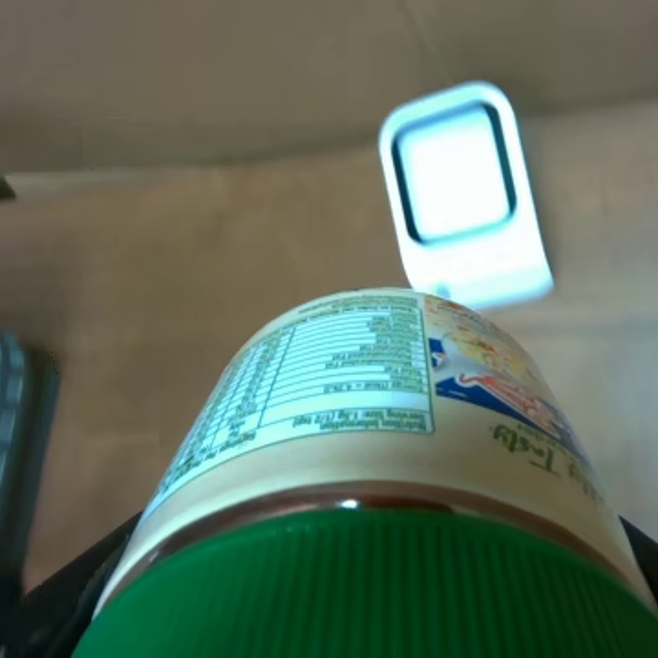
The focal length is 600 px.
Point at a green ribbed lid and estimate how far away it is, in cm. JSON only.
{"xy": [333, 582], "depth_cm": 5.2}
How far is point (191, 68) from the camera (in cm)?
45.7
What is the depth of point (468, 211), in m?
0.369
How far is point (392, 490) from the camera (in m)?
0.060
